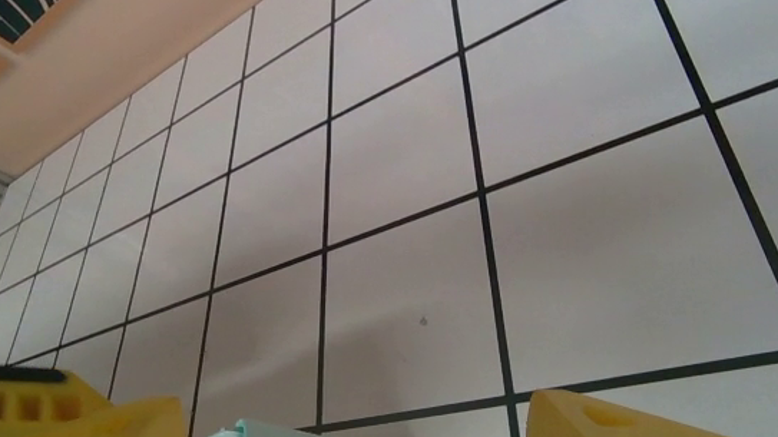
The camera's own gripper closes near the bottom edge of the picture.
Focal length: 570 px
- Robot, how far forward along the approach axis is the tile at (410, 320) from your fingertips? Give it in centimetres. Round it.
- 15 cm
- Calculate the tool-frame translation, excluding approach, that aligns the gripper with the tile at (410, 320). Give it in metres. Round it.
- right 0.03 m, down 0.09 m
